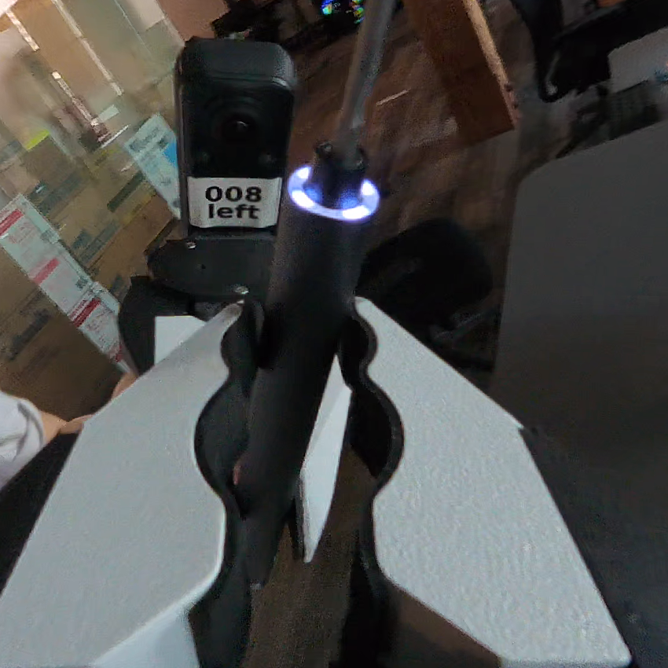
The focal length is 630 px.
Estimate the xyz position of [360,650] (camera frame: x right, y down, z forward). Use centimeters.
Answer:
(0.9, 11.2, 21.9)

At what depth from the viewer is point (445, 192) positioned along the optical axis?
333.5 centimetres

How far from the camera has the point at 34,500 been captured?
3.17 inches

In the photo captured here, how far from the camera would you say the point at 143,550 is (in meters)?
0.074

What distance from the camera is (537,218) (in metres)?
0.397

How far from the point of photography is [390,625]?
2.76 inches

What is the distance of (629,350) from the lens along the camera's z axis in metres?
0.277

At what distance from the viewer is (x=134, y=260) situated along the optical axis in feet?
9.858

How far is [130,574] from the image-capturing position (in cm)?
7.1

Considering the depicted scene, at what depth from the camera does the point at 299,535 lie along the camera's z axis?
6.99 inches
